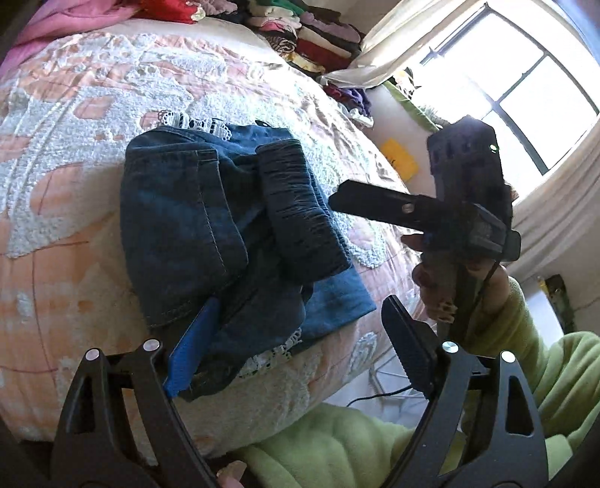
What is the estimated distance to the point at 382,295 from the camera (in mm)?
259

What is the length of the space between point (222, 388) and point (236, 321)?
0.136 ft

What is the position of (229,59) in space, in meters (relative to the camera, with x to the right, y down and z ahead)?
(-0.166, -0.428, 0.407)

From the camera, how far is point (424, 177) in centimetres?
146.4

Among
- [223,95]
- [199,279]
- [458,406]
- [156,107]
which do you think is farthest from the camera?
[223,95]

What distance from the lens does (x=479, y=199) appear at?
0.124 meters

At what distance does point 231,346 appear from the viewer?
0.102 m

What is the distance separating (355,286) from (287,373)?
10.9 centimetres

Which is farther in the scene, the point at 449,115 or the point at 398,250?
the point at 449,115

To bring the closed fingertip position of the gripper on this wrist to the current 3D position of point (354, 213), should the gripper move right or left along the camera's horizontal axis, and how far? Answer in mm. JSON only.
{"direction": "right", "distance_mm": 30}

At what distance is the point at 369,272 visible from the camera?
261 mm

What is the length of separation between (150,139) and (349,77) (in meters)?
1.750

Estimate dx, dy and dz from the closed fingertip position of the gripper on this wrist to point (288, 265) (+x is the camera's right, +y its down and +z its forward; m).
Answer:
(-0.006, -0.020, 0.007)

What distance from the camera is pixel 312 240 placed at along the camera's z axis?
0.471 feet

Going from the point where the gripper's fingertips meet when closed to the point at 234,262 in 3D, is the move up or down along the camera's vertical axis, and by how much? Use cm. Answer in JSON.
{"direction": "up", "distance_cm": 2.3}

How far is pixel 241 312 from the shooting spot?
11.1cm

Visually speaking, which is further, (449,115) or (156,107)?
(449,115)

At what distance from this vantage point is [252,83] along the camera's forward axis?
0.386m

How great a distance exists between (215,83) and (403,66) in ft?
5.398

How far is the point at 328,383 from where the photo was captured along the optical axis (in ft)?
0.620

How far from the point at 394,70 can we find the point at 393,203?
178.2 cm

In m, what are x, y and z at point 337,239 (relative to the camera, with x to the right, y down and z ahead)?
(0.024, 0.000, 0.147)

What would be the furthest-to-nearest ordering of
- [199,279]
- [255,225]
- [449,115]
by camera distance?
[449,115] > [255,225] > [199,279]

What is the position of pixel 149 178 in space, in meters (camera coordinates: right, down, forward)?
(-0.088, -0.036, 0.112)

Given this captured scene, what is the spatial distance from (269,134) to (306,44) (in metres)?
1.676

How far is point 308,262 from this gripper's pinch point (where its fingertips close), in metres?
0.024

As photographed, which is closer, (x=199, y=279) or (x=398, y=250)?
(x=199, y=279)
